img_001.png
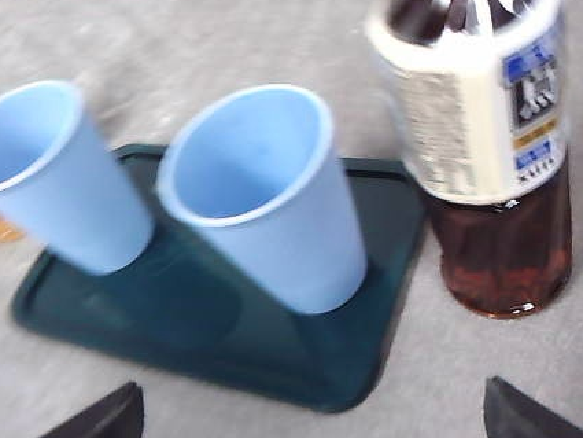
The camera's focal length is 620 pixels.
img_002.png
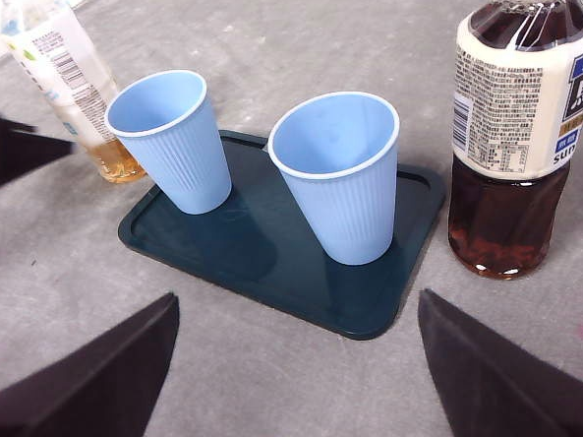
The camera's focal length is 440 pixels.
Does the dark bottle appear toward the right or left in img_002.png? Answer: Right
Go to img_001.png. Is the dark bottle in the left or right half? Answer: Right
